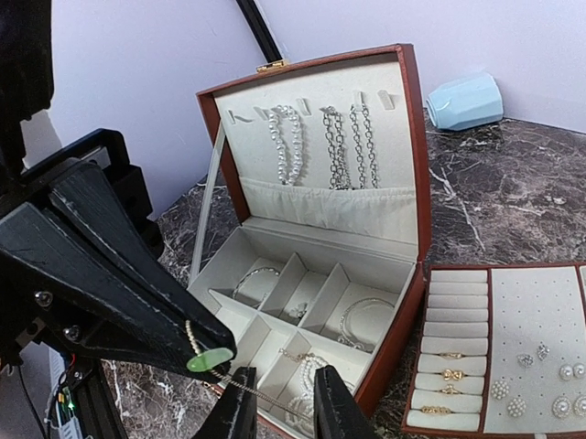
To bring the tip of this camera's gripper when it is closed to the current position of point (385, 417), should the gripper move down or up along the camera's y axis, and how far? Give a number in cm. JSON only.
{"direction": "down", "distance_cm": 11.1}

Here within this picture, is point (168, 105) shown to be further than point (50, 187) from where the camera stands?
Yes

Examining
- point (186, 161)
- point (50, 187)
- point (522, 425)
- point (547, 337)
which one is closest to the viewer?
point (50, 187)

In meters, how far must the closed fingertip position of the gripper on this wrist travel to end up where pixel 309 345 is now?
0.207

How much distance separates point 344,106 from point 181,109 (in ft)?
1.786

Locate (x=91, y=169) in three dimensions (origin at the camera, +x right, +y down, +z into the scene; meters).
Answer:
(-0.066, -0.017, 0.092)

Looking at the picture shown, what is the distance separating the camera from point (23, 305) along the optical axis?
0.290ft

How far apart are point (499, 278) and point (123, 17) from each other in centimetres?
78.2

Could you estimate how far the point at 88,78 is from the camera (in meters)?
0.517

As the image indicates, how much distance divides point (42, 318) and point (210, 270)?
0.895 feet

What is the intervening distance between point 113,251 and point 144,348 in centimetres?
3.6

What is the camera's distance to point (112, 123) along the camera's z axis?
579 mm

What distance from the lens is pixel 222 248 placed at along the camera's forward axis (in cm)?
37.0

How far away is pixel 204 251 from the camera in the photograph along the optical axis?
1.599 ft

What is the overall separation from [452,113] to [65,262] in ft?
1.593

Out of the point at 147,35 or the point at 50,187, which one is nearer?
the point at 50,187

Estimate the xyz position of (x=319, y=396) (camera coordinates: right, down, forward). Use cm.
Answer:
(0.9, 4.8, 7.6)

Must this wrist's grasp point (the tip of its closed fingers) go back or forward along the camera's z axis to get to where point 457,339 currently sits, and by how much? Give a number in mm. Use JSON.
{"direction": "forward", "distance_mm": 123}

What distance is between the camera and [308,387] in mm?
255

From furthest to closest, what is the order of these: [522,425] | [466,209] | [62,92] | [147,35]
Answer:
[147,35], [62,92], [466,209], [522,425]

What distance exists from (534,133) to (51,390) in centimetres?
88.9

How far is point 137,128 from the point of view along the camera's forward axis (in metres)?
0.619

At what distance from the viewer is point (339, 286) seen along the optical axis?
31.5 cm

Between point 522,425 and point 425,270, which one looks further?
point 425,270

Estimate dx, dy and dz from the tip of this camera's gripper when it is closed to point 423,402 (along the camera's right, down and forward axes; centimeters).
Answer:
(10.5, 8.6, 10.1)

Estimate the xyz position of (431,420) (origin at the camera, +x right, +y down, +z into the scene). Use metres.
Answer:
(0.108, 0.148, 0.181)

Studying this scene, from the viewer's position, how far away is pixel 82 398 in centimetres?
34.8
